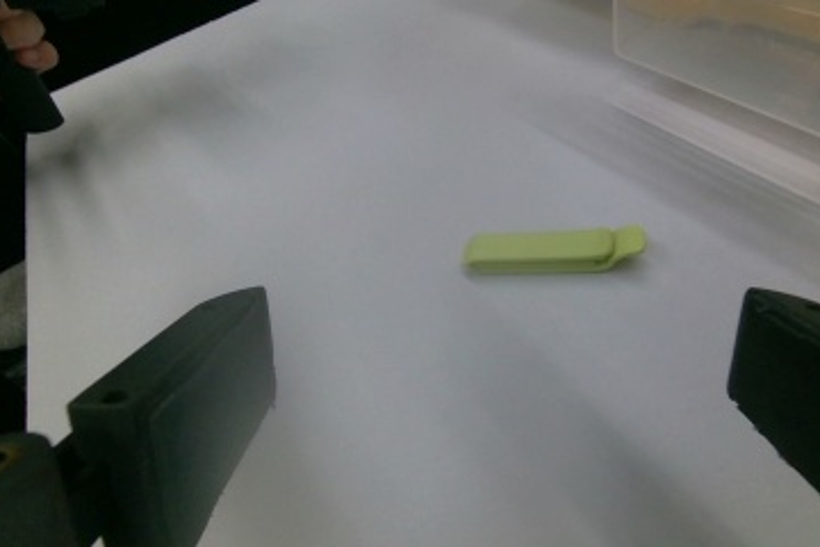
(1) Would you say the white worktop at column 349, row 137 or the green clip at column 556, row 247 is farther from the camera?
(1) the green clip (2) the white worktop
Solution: 2
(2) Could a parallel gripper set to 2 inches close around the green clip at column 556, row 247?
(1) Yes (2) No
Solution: 1
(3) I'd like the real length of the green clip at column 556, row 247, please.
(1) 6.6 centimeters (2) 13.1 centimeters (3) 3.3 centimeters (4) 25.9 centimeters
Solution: 1
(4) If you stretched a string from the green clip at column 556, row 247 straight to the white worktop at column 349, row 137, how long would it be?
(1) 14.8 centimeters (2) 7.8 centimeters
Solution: 1
